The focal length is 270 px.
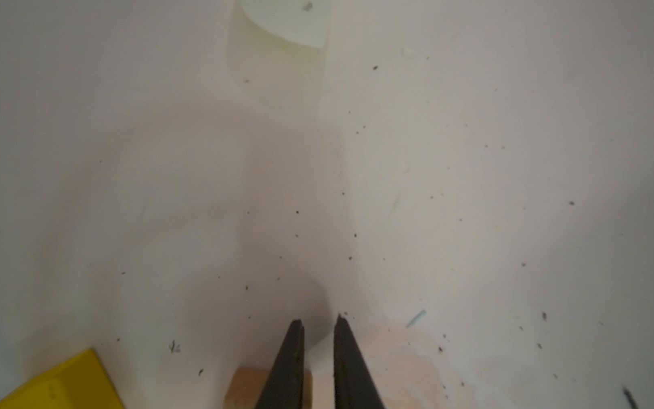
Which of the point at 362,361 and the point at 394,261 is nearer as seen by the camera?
the point at 362,361

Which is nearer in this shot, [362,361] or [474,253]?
[362,361]

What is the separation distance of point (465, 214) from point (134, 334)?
0.132m

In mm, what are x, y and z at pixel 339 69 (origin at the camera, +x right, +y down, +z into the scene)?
(4, -46, 94)

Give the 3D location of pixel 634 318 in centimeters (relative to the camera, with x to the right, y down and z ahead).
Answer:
(11.3, 3.9, 10.6)

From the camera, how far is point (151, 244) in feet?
0.336

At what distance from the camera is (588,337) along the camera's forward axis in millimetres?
107

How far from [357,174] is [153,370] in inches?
4.18

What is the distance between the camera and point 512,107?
0.096m

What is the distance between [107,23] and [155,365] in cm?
12.1

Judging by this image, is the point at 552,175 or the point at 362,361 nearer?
the point at 362,361

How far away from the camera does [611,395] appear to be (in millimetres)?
109

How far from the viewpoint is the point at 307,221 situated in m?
0.102

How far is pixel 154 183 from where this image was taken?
9.9 cm

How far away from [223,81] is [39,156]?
7.4 centimetres

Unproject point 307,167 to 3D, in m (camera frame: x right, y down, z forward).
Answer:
(-0.007, -0.013, 0.099)

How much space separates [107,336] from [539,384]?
16.5 cm

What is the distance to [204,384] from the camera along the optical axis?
0.361 ft

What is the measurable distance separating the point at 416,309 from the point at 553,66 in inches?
3.76

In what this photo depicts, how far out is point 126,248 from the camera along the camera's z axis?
0.102 m

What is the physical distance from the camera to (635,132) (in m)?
0.097
